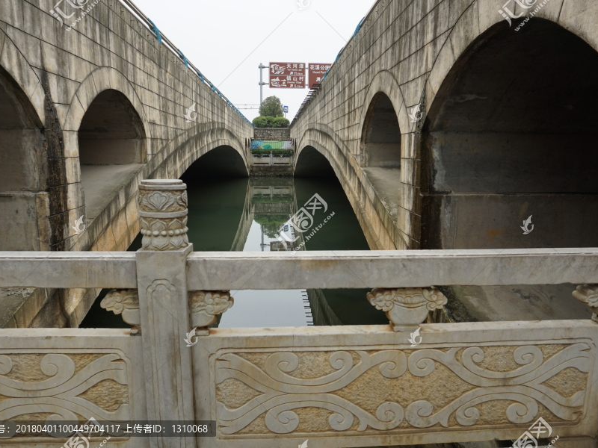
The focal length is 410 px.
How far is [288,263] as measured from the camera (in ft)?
7.47

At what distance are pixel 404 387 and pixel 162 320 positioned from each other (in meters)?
1.47

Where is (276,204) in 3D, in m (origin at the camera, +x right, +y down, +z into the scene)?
(-1.03, -0.86, 18.36)

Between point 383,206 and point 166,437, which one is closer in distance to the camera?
point 166,437

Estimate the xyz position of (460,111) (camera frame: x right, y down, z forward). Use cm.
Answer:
(200, -139, 499)

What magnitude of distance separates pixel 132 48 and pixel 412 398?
7.40 m

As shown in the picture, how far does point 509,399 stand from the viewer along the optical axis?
2456 mm

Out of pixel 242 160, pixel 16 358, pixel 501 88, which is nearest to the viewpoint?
pixel 16 358

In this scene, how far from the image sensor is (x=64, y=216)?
4968 mm

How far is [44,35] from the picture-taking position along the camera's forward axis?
4.69 m

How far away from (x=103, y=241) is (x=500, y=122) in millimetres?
5669

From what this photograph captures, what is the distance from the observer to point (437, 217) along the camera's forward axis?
533cm

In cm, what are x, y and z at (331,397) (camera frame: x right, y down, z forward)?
(19, 104, 241)

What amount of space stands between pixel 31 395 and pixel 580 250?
3291 millimetres

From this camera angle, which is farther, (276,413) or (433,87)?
(433,87)

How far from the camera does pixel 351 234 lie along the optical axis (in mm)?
12105

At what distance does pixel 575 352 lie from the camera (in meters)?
2.41

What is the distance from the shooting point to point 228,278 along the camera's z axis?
7.44 ft

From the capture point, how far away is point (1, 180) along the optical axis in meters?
4.51

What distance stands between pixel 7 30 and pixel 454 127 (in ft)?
16.6

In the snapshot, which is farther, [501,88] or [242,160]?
[242,160]

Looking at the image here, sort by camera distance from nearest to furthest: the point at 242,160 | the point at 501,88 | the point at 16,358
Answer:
the point at 16,358
the point at 501,88
the point at 242,160

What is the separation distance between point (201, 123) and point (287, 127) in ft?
78.6
